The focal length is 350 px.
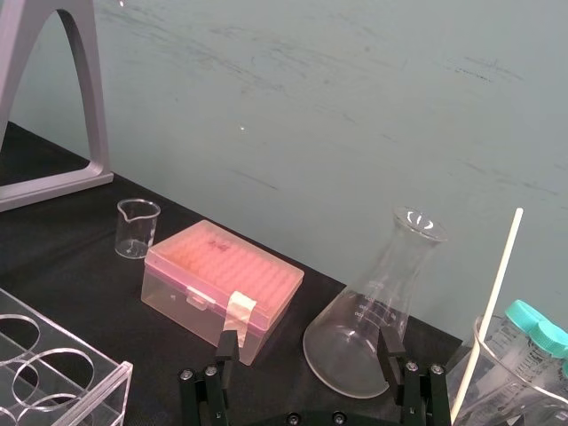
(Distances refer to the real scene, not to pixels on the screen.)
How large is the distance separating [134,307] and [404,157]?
0.492 meters

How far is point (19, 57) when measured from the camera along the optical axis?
301 millimetres

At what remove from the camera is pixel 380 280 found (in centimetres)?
27.0

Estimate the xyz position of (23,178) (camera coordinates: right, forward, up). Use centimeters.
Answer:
(-31.3, 41.0, 4.7)

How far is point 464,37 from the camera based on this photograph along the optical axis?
525 millimetres

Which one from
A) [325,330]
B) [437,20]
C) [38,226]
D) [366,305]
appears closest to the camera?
[366,305]

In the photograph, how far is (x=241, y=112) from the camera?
0.680 m

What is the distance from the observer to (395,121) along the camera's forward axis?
1.950 ft

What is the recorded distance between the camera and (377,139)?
2.013 feet

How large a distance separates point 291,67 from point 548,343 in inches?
21.77

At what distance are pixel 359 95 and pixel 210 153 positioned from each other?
0.324 m

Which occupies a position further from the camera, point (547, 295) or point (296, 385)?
point (547, 295)

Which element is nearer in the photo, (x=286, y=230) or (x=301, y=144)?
(x=301, y=144)

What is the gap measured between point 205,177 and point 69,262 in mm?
460

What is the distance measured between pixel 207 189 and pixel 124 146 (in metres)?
0.227

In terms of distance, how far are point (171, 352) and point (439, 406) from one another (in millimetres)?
203

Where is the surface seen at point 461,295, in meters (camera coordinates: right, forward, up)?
(0.327, 0.655, -0.146)

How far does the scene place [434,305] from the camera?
679 mm

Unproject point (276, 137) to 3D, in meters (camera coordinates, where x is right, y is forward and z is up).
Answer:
(-0.021, 0.674, 0.157)

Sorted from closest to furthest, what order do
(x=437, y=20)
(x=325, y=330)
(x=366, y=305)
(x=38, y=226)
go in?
(x=366, y=305), (x=325, y=330), (x=38, y=226), (x=437, y=20)

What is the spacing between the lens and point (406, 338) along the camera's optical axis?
376mm

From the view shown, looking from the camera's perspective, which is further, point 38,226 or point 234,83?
point 234,83

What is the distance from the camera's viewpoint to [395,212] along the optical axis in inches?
10.27
